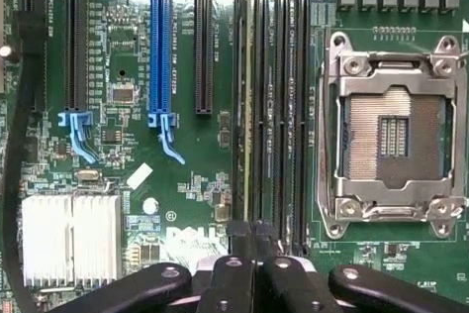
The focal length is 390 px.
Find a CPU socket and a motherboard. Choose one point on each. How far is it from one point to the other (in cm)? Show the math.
CPU socket: pixel (393, 134), depth ≈ 19.6 cm
Motherboard: pixel (177, 56), depth ≈ 19.3 cm
Gap in the image plane ≈ 11.5 cm
Depth gap = 19.6 - 19.3 = 0.3 cm
Total distance = sqrt(gap in the image plane^2 + depth gap^2) = sqrt(11.5^2 + 0.3^2) = 11.5 cm
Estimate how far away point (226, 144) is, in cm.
19.4
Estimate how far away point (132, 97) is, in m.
0.192
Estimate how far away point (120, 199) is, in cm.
19.2
